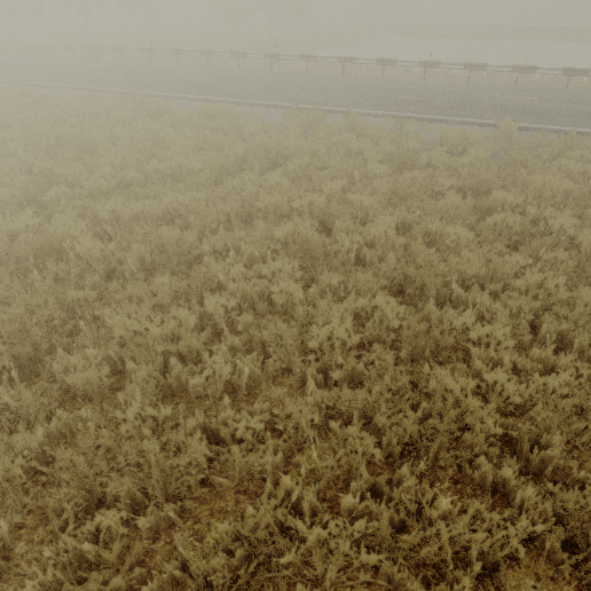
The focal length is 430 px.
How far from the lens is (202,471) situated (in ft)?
12.9

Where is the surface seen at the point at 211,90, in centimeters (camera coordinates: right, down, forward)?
(-334, -835, 1745)

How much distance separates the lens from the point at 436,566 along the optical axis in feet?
10.6

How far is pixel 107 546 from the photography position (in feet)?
11.2

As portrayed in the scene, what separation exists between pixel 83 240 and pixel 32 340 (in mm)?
1765

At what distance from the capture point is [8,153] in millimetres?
11285

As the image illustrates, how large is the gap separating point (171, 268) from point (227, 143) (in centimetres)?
517

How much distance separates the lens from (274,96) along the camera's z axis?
16.2 metres

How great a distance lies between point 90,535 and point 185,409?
1294 millimetres

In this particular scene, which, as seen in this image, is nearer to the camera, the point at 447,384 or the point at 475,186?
the point at 447,384

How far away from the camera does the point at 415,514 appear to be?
3.32 meters

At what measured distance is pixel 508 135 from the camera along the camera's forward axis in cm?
1088

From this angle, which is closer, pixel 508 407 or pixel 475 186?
pixel 508 407

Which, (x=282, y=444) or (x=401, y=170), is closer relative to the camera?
(x=282, y=444)

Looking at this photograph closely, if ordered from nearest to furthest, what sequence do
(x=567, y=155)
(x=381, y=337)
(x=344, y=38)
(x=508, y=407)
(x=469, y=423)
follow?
(x=469, y=423)
(x=508, y=407)
(x=381, y=337)
(x=567, y=155)
(x=344, y=38)

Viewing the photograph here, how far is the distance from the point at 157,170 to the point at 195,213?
347 centimetres

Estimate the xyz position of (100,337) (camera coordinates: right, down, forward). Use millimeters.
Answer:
(-2446, 525, 5609)

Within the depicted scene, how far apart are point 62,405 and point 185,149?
784 cm

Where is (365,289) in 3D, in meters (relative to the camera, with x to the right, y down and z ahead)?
(0.95, -0.09, 5.63)

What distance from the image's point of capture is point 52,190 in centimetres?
843

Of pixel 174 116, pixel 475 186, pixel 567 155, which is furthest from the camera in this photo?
pixel 174 116
